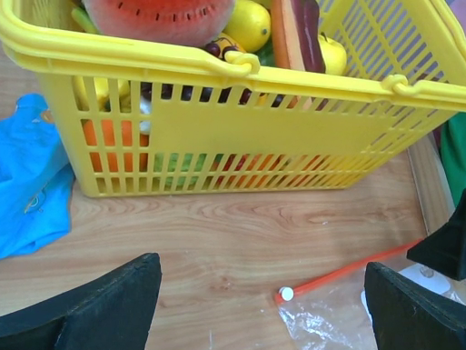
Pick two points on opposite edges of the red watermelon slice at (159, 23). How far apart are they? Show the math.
Actual span ≈ 13.9 cm
Endpoints: (94, 23), (226, 23)
Apparent span = 226 - 94 = 132 px
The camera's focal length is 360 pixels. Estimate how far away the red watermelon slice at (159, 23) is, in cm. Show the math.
Distance from the camera = focal length × actual span / apparent span = 360 × 13.9 / 132 = 37.9 cm
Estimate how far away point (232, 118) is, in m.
0.316
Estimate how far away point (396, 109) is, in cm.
35.2
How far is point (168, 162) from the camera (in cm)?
36.5
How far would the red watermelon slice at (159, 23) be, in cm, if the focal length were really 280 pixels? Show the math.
Distance from the camera = focal length × actual span / apparent span = 280 × 13.9 / 132 = 29.5 cm
